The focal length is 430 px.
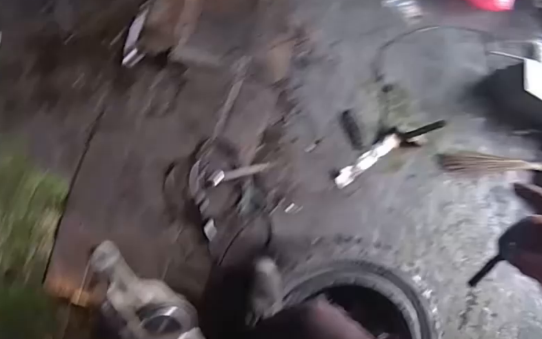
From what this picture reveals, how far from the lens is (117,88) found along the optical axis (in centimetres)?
136.0

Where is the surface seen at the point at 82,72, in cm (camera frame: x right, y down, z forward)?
(-63.1, -36.2, 133.0)

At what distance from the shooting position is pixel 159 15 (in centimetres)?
141.0

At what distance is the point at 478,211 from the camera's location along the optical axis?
5.385 ft

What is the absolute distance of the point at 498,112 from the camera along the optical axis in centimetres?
167.3

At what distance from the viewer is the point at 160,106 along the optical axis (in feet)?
4.528

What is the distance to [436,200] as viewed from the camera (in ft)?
5.196

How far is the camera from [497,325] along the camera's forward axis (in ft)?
5.309

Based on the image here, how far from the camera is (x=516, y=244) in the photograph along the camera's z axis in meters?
0.384

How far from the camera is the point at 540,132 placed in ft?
5.590
